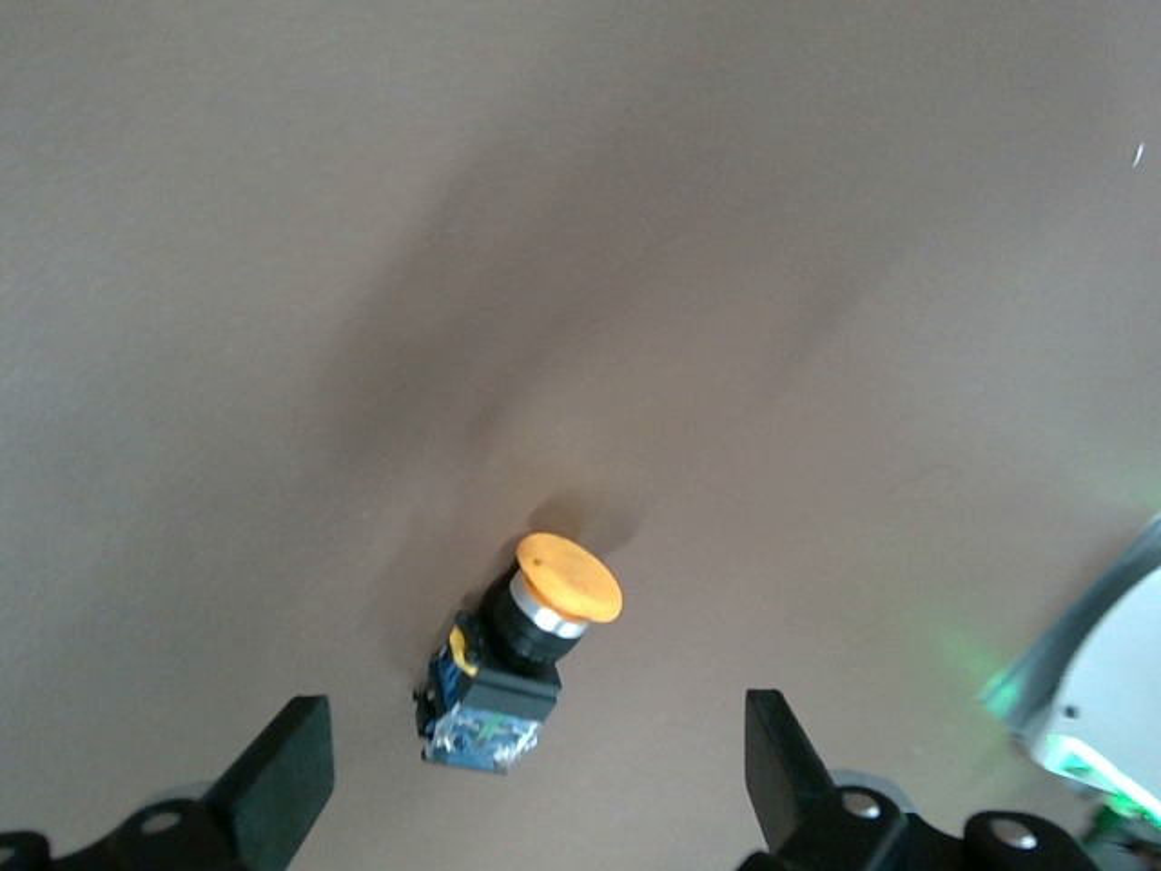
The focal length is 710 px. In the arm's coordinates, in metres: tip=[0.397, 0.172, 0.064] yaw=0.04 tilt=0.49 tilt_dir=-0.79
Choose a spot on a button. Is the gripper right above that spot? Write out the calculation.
Button: at (526, 645)
Spot straight below the gripper: (475, 543)
Gap right in the picture ≈ 0.008 m
Gap up in the picture ≈ -0.022 m
Picture right, in the arm's axes = (cos(yaw), sin(yaw)) = (cos(0.04), sin(0.04)) = (0.999, 0.040)
Picture up, in the arm's axes = (-sin(yaw), cos(yaw)) = (-0.040, 0.999)
Move = gap right · picture right + gap up · picture up = 0.008 · (0.999, 0.040) + (-0.022) · (-0.040, 0.999) = (0.009, -0.022) m
New position = tip + move = (0.397, 0.172) + (0.009, -0.022) = (0.406, 0.150) m
Length of the move = √(0.009² + (-0.022)²) = 0.024 m
Lined up (within 0.02 m)? 0.024 ≥ 0.02, so no
